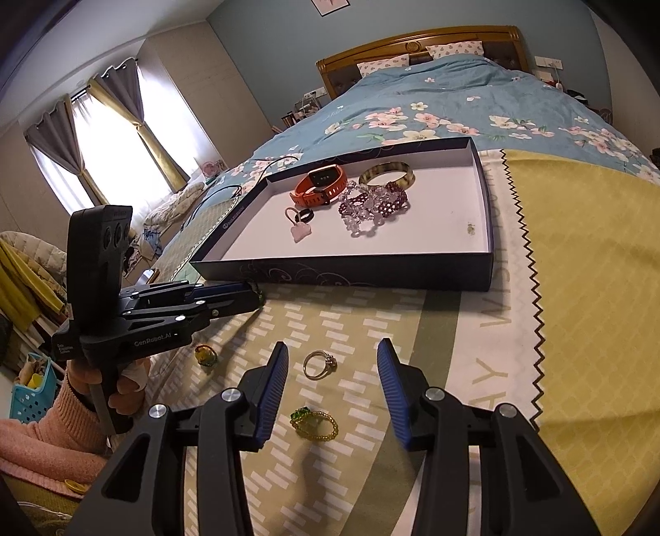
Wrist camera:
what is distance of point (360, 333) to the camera 15.5 cm
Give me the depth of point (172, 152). 199.1 cm
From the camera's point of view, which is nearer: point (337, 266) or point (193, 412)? Point (193, 412)
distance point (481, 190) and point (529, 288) 9.2 cm
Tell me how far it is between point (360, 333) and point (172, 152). 286.1 cm
